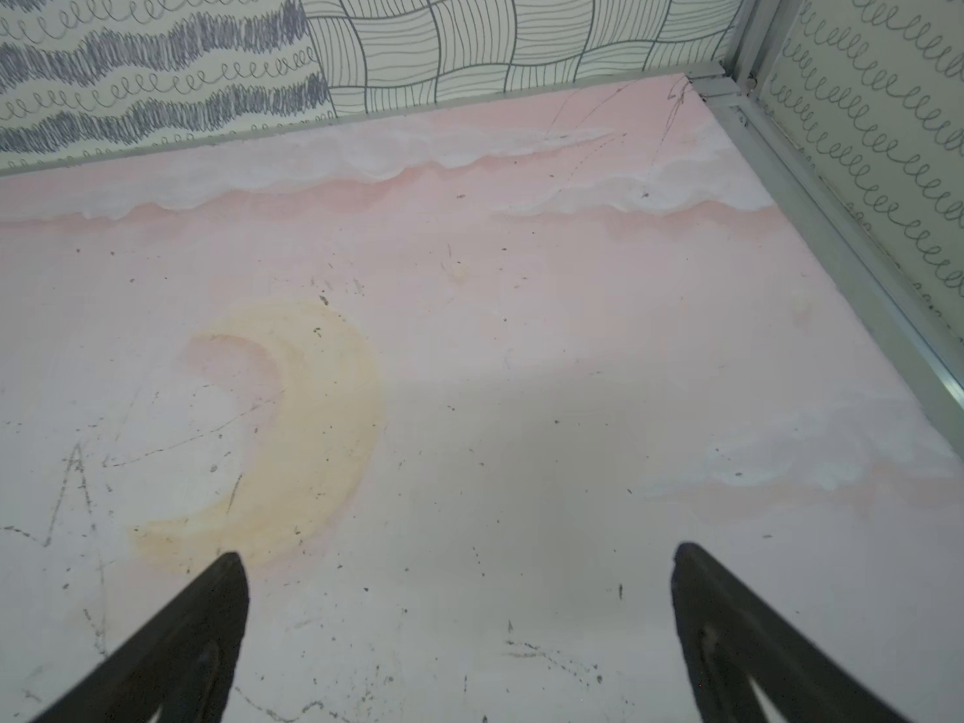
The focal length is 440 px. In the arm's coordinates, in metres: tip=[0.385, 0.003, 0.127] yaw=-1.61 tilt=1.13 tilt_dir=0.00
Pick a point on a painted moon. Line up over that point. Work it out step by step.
Painted moon: pixel (307, 428)
Spot straight below the gripper: (476, 630)
Gap right in the picture ≈ -0.089 m
Gap up in the picture ≈ 0.087 m
Picture right, in the arm's axes = (cos(yaw), sin(yaw)) = (cos(-1.61), sin(-1.61)) = (-0.039, -0.999)
Picture up, in the arm's axes = (-sin(yaw), cos(yaw)) = (0.999, -0.039)
Move = gap right · picture right + gap up · picture up = -0.089 · (-0.039, -0.999) + 0.087 · (0.999, -0.039) = (0.090, 0.086) m
Target = tip + move = (0.385, 0.003) + (0.090, 0.086) = (0.475, 0.089) m
Distance to move = √(0.090² + 0.086²) = 0.124 m
Lined up before moving (within 0.02 m)? 0.124 ≥ 0.02, so no
